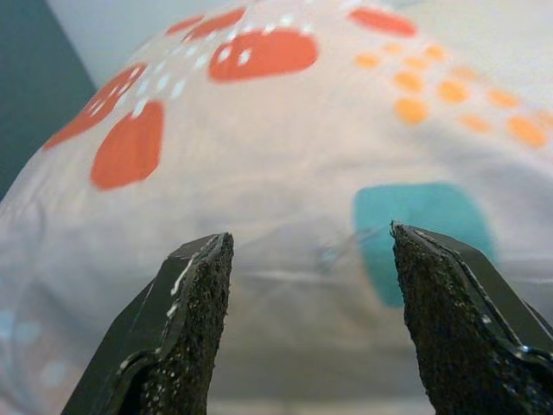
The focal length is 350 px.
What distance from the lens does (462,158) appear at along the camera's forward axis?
0.471ft

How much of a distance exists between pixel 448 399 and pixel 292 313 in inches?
3.45

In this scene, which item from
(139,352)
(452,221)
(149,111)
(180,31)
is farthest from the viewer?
(180,31)

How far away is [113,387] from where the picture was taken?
0.06 m

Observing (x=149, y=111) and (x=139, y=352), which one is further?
(x=149, y=111)

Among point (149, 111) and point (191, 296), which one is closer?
point (191, 296)

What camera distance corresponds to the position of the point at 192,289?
7.3 centimetres

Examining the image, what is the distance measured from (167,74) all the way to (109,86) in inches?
2.93

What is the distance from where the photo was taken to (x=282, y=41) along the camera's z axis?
0.21 metres

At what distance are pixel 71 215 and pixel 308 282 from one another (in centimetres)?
12.2

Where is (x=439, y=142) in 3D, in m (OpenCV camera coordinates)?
(0.069, -0.028, 0.148)

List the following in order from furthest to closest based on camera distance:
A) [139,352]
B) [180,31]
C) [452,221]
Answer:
[180,31] > [452,221] > [139,352]

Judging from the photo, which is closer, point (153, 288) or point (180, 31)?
point (153, 288)

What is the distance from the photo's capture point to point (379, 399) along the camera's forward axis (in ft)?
0.58

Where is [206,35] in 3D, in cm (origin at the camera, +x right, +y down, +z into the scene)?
(-5.3, -12.9, 26.0)

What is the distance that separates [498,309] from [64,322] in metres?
0.19

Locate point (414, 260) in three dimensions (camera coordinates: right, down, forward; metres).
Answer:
(0.036, 0.014, 0.093)

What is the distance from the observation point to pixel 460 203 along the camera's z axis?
0.454 ft

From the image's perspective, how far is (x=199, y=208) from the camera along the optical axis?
15.9 cm

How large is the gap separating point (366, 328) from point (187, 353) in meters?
0.10

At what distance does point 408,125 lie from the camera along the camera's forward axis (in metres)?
0.15

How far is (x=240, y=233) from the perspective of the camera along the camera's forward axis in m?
0.15
